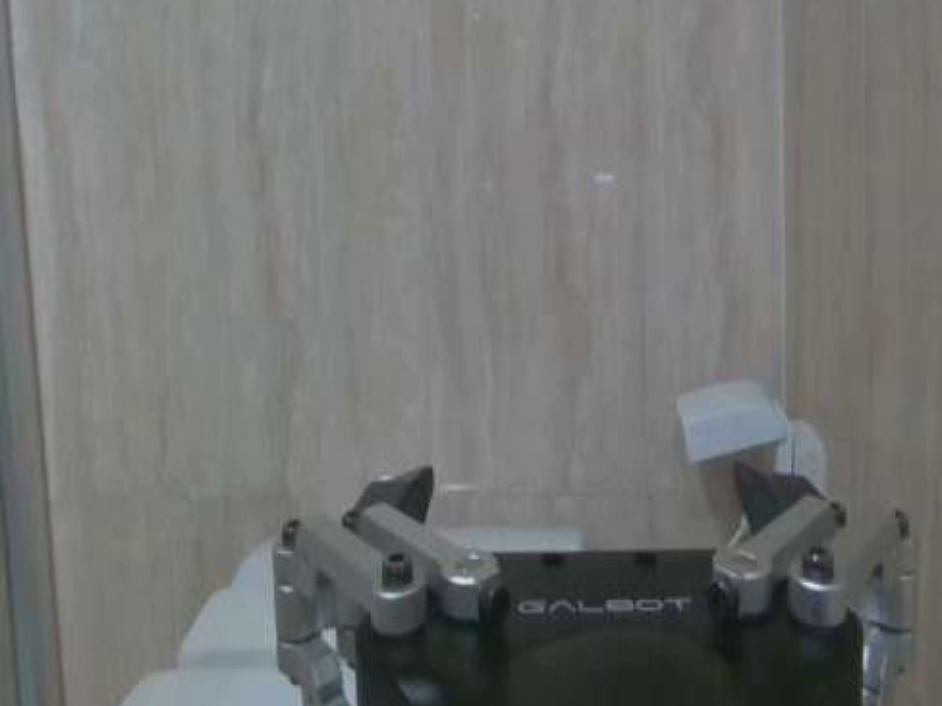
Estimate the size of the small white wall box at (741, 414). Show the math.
True span ≈ 10.8 cm
Edge pixels: (681, 430), (779, 405)
Apparent span = √((779 − 681)² + (430 − 405)²) = 101 px
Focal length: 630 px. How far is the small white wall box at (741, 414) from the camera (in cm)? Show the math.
Distance = focal length × true span / apparent span = 630 × 10.8 / 101 = 67.4 cm
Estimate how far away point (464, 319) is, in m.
0.834
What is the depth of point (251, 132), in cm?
84.8
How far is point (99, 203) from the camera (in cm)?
87.4
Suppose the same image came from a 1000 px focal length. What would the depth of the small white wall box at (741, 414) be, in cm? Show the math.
Distance = focal length × true span / apparent span = 1000 × 10.8 / 101 = 106.9 cm
